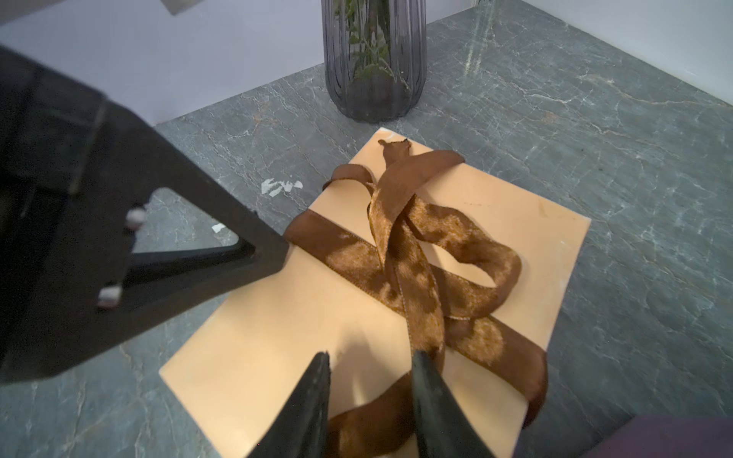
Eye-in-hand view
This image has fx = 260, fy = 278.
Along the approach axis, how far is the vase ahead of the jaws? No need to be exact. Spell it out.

Twenty centimetres

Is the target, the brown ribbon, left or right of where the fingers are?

Right

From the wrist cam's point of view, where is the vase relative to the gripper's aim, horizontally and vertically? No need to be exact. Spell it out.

Zero centimetres right, eight centimetres up

